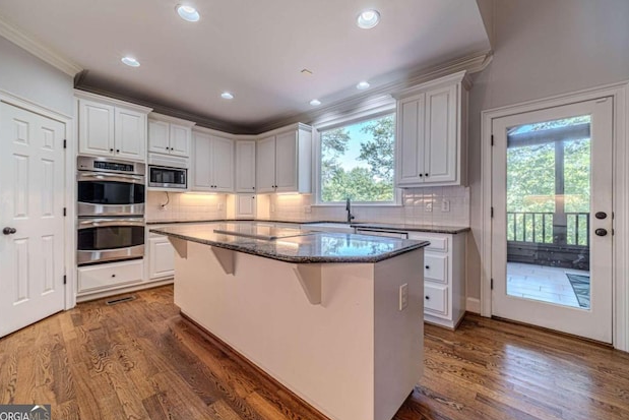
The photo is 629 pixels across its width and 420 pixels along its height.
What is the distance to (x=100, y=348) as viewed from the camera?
6.93 ft

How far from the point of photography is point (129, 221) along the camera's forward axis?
341 centimetres

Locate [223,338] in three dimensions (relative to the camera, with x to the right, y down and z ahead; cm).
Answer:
(-75, 105, 216)

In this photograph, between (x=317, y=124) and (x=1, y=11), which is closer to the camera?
(x=1, y=11)

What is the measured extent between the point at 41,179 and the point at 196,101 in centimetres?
205

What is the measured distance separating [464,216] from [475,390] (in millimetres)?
1744

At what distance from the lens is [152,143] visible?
3702 mm

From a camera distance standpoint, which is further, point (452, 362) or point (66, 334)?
point (66, 334)

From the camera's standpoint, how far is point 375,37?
93.0 inches

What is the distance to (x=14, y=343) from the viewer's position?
2180 mm

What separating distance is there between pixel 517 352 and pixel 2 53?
16.1 ft

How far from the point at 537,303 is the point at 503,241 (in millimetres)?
617

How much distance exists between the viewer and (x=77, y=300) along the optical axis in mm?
3078

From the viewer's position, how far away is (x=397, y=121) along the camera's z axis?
10.0ft

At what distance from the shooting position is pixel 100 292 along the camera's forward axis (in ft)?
10.6

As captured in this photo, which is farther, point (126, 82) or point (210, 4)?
point (126, 82)

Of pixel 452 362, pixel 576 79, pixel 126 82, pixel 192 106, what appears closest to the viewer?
pixel 452 362

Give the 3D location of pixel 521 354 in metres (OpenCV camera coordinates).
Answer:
(1.60, 1.11, 2.07)

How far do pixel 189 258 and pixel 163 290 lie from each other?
1.51 m

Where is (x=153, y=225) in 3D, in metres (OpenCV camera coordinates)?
(-2.26, 0.21, 3.70)

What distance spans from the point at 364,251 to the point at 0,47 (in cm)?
342

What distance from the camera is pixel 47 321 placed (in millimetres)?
2598

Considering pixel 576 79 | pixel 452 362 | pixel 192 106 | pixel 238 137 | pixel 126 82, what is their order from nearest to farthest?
1. pixel 452 362
2. pixel 576 79
3. pixel 126 82
4. pixel 192 106
5. pixel 238 137
